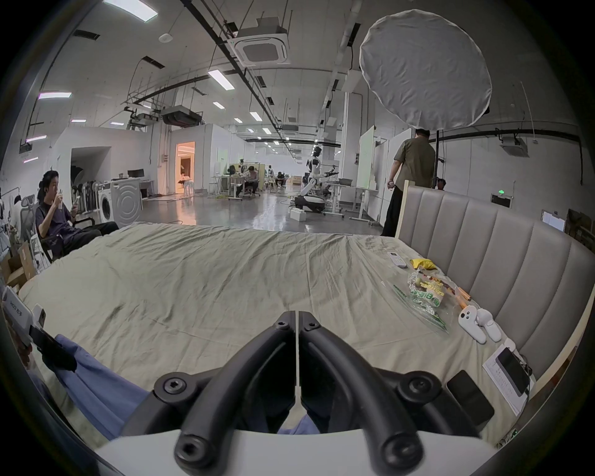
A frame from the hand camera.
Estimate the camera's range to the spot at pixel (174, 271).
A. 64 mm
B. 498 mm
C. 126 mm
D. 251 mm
B. 498 mm
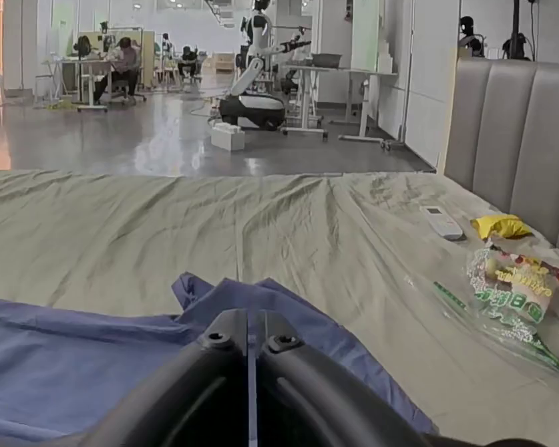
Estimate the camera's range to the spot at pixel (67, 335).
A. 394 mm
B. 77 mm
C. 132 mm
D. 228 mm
A. 394 mm
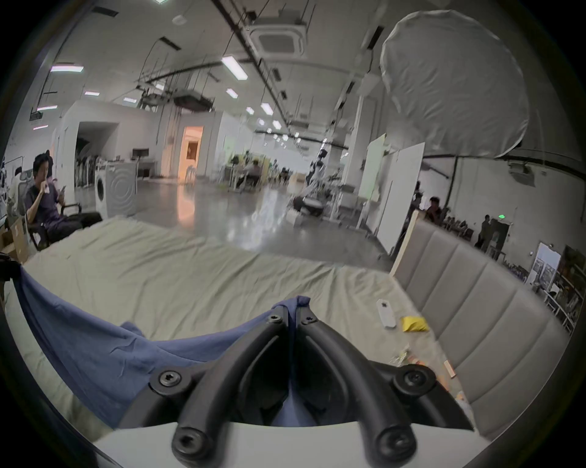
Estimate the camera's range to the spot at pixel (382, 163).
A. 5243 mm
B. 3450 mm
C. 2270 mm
B. 3450 mm
